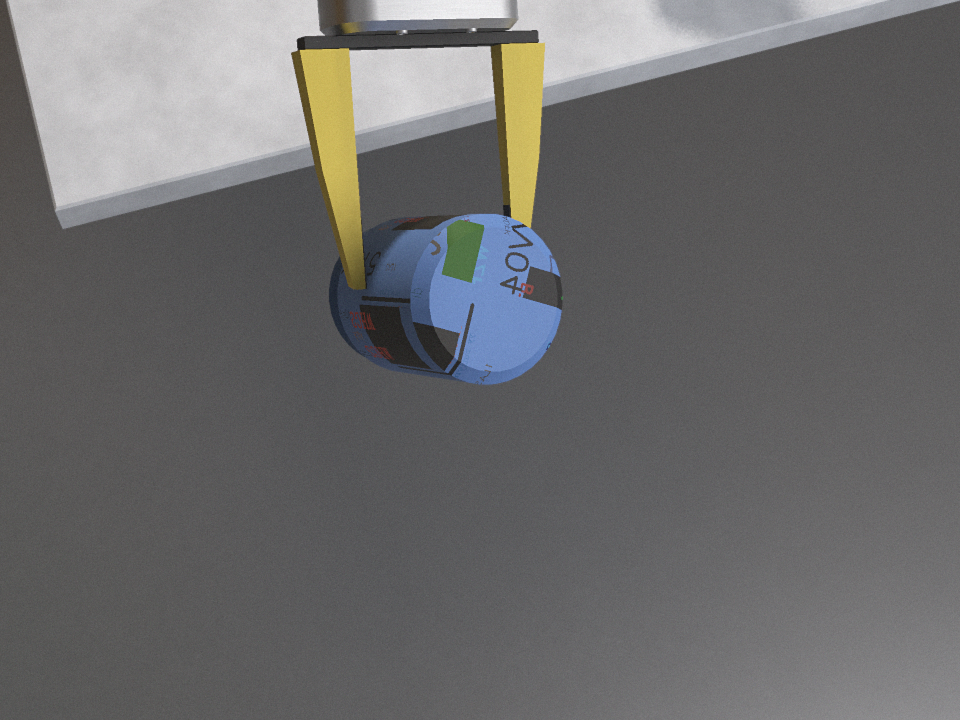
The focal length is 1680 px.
What is the true 3D distance from the spot at (562, 340) to the spot at (598, 145)? A rough figure will do. Write numbers in words.
Twenty-nine centimetres
What is the true 3D distance from the spot at (3, 691) to the spot at (493, 326)? A rough figure will do. Write numbers in words.
One hundred thirty-nine centimetres
What is the true 3D distance from the spot at (389, 138) to the jar at (451, 298)? A rough figure will do. Write numbers in words.
Fifty-three centimetres
What is the true 3D distance from the spot at (891, 300) to the spot at (366, 316)? A rough figure will do. Write numbers in words.
One hundred fifty-two centimetres
Give me the range from the camera to the jar at (451, 298). A rough figure will do. Write numbers in words.
Seventy-one centimetres
How far away does the spot at (598, 145) sit from the point where this was shot? A rough figure will do. Write numbers in words.
Two hundred twenty-five centimetres
Is it the spot at (366, 316) or the spot at (3, 691) that's farther from the camera?
The spot at (3, 691)
